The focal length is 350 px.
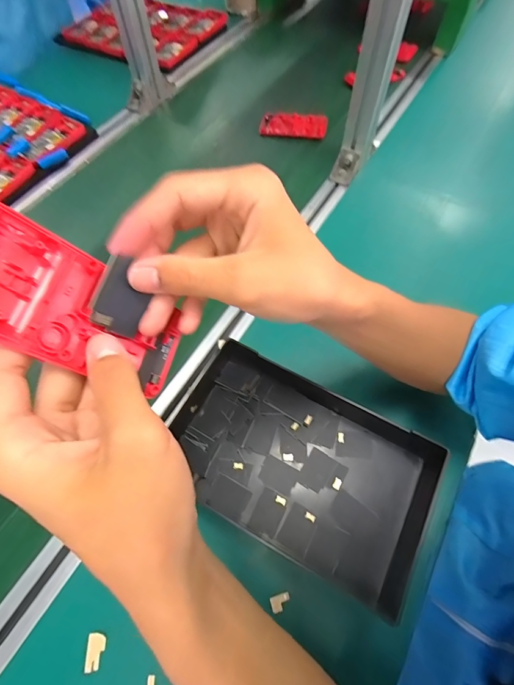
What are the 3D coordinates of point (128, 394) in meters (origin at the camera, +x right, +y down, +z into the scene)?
(-0.060, 0.024, 0.167)

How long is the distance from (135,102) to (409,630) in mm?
925

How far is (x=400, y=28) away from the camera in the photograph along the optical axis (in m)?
0.445

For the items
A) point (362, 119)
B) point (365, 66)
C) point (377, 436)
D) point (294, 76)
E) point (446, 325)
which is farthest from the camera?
point (294, 76)

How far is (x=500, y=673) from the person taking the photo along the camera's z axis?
327 mm

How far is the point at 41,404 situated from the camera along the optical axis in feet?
0.588

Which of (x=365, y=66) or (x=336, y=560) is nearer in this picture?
(x=336, y=560)

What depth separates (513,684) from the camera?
32.3cm

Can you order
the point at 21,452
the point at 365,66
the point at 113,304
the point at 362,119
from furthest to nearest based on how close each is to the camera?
the point at 362,119 > the point at 365,66 > the point at 113,304 > the point at 21,452

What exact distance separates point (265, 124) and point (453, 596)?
76.2 centimetres

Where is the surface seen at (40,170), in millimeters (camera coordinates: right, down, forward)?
(-375, -298, 613)

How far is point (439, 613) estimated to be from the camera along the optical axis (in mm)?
362

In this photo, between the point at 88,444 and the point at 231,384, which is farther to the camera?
the point at 231,384

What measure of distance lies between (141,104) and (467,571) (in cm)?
92.0

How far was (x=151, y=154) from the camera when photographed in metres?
0.737

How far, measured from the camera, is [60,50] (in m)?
0.871

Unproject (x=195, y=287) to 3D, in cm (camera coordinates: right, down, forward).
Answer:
(-3.4, -3.0, 19.5)

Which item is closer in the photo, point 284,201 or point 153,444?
point 153,444

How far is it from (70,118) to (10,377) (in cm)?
71.5

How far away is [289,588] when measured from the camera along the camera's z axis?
34.2 centimetres

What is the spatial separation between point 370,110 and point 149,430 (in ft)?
1.921

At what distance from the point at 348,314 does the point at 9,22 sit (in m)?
1.087

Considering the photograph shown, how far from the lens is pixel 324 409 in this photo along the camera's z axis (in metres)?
0.408
